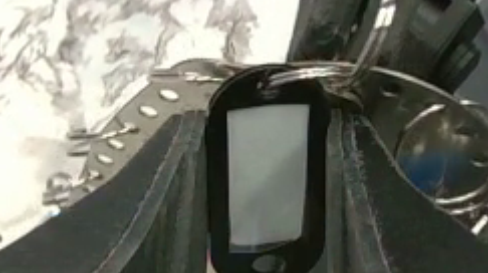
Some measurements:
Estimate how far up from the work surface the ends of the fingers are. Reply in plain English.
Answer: I'd estimate 32.4cm.
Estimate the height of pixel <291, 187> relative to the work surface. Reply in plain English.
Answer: Its height is 32.6cm.
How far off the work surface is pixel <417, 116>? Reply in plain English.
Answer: Its height is 33.6cm.
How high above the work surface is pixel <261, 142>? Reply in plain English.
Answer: Its height is 33.1cm.
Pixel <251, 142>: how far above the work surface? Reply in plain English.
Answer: Its height is 33.1cm.
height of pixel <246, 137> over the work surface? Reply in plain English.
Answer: Its height is 33.1cm.
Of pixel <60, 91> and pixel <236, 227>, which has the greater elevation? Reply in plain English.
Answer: It's pixel <236, 227>.
